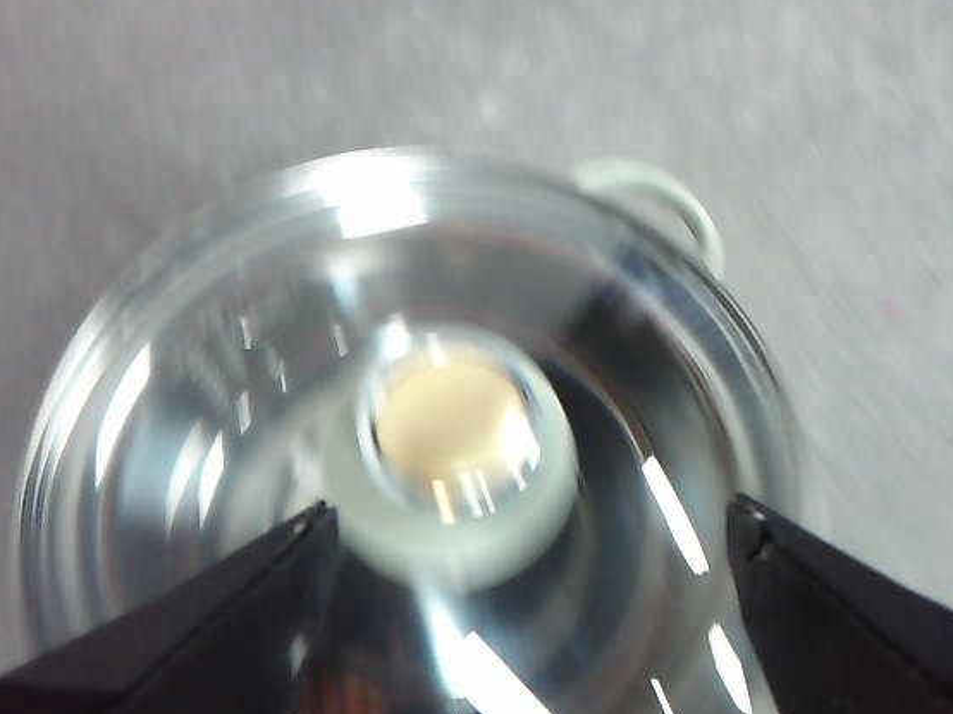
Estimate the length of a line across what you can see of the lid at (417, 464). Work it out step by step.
True size ≈ 24.4 cm
Endpoints: (26, 464), (790, 464)
Size in pixels = 790 − 26 = 764 px
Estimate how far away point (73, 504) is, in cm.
23.7
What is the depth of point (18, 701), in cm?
6.3
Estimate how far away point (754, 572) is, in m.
0.120
